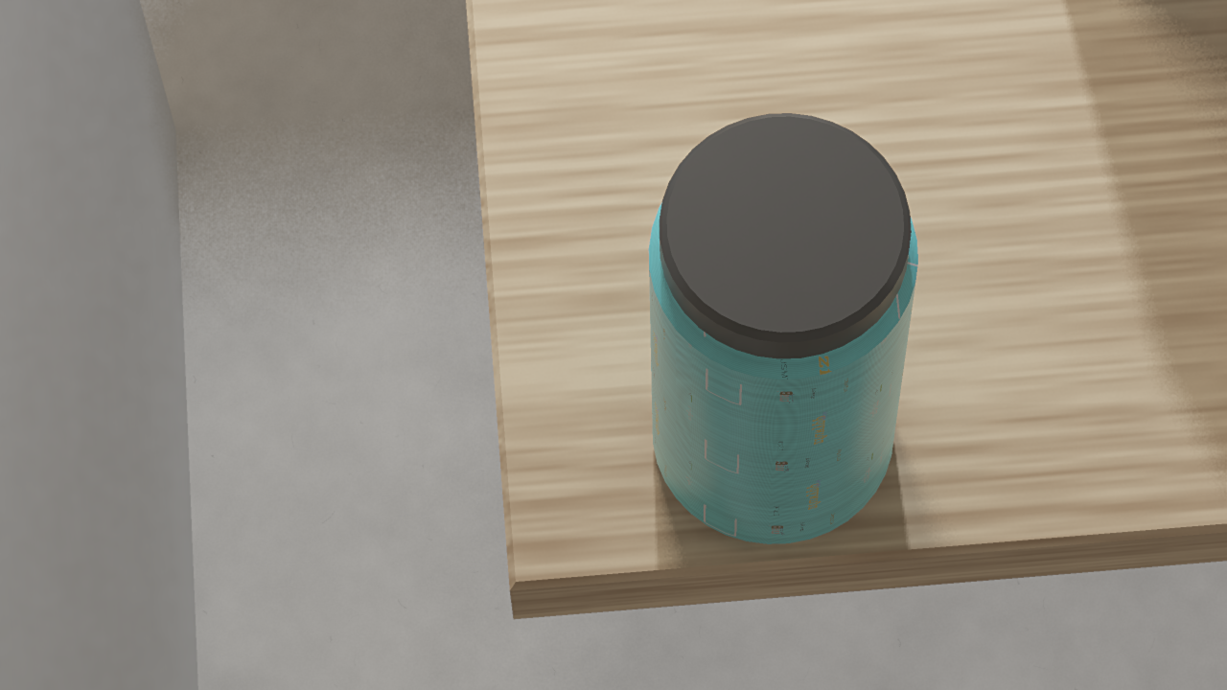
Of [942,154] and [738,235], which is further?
[942,154]

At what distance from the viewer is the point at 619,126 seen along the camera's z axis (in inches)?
46.02

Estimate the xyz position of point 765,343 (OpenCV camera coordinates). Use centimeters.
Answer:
(3.9, 0.0, 97.9)

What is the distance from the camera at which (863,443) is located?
1.059 metres

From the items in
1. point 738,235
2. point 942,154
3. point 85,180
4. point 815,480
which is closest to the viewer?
point 738,235

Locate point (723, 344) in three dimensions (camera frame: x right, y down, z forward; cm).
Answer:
(2.9, 0.0, 99.2)

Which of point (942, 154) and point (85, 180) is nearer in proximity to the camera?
point (942, 154)

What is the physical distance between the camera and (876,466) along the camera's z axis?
3.583 ft

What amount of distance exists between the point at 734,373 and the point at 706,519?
0.395 ft

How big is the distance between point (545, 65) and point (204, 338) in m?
0.834

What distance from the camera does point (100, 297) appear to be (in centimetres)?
162.8

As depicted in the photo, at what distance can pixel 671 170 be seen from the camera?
1163 millimetres

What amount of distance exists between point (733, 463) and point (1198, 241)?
0.602 ft

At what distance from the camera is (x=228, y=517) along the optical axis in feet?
6.384

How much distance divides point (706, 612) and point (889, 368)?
0.907m

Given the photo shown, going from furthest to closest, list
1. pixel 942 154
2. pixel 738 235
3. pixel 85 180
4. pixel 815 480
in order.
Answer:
1. pixel 85 180
2. pixel 942 154
3. pixel 815 480
4. pixel 738 235

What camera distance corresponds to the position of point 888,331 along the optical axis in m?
0.997

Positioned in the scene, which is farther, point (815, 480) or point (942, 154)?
point (942, 154)

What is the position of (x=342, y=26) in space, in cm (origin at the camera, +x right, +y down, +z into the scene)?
(-14.6, -17.1, 205.4)

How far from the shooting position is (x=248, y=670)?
1914 millimetres

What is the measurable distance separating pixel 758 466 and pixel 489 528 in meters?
0.897

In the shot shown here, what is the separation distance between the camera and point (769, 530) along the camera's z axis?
3.603 feet
